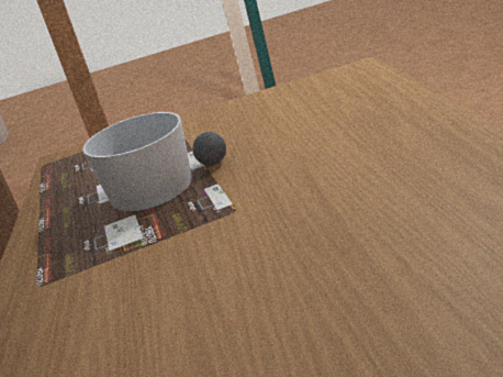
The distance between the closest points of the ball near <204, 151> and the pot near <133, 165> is 1.3cm.
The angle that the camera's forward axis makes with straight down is 63 deg.
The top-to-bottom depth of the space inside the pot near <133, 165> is 11.3cm.
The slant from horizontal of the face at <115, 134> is 85 deg.
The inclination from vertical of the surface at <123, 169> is 6 deg.
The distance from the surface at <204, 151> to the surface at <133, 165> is 16.0cm.
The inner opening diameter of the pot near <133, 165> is 18.0cm.
